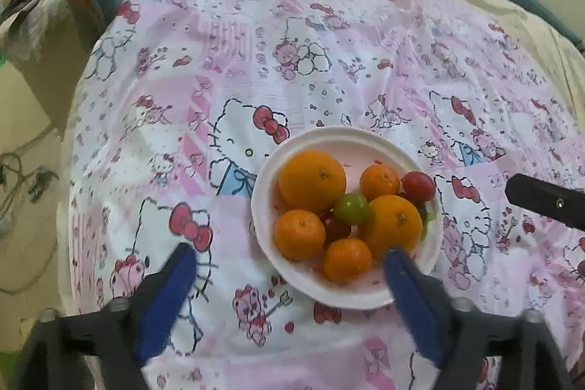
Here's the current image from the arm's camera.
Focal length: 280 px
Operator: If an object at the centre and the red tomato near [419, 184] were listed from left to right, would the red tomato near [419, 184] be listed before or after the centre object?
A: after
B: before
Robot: A
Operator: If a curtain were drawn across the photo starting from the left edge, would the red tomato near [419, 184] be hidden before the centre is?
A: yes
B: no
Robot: B
